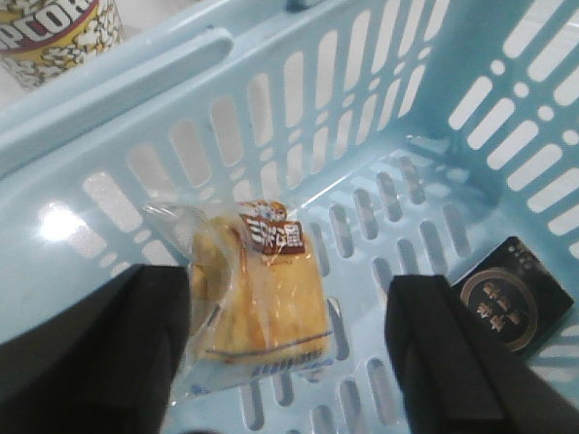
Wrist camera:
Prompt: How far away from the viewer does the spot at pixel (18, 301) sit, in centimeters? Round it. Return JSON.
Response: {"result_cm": 18}

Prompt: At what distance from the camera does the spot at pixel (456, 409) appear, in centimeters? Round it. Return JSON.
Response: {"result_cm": 7}

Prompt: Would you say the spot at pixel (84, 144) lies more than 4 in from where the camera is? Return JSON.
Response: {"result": true}

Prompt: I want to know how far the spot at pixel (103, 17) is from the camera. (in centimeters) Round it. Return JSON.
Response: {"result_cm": 32}

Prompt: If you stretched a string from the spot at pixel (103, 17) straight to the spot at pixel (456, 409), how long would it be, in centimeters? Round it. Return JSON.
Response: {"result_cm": 33}

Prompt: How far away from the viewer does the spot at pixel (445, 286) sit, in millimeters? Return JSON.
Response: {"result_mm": 108}

